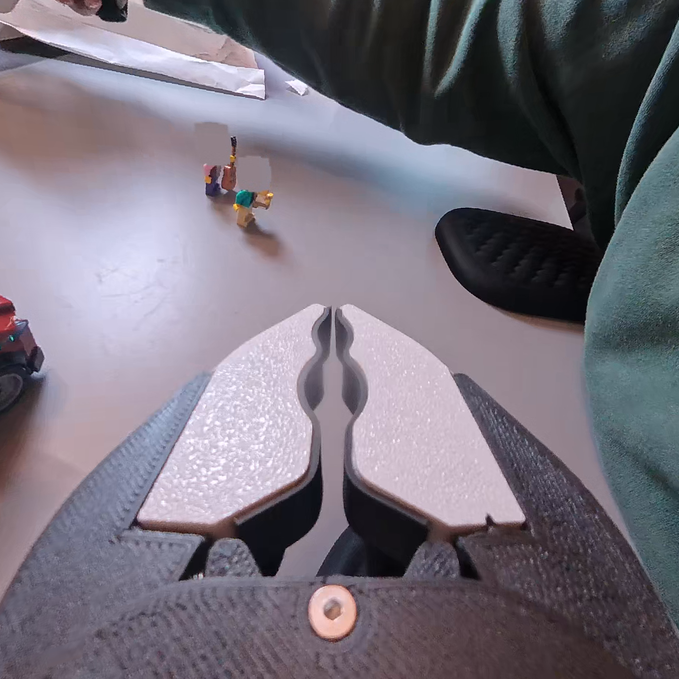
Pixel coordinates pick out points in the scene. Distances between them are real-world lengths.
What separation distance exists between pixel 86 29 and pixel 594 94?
0.47 meters

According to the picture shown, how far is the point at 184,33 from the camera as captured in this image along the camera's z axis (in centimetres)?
45.1

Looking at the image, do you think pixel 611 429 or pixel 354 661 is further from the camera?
pixel 611 429

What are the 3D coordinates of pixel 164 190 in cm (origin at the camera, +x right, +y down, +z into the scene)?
(-13.1, -11.2, 29.8)

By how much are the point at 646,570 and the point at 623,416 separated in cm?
7.8

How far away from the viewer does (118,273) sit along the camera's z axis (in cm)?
23.3

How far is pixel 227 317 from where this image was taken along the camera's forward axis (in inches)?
9.18

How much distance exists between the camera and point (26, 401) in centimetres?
17.1

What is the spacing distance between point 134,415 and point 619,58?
35.3cm

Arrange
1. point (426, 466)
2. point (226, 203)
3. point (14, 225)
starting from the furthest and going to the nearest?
point (226, 203)
point (14, 225)
point (426, 466)

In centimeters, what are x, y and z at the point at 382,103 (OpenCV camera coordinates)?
(3.7, -20.6, 34.9)

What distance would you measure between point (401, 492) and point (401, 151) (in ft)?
1.58

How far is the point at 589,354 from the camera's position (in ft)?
0.90

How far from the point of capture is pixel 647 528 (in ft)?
0.69

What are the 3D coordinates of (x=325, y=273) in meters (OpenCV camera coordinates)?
(-0.011, -0.047, 0.286)

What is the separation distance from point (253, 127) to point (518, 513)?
43.9cm

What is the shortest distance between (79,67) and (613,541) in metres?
0.53

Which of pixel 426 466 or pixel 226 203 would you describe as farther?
pixel 226 203

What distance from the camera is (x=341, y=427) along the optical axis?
0.21m

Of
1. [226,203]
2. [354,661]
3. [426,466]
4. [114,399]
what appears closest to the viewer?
[354,661]

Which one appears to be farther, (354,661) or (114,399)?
(114,399)

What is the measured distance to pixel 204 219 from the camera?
11.31 inches

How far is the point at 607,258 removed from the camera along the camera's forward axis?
10.39 inches
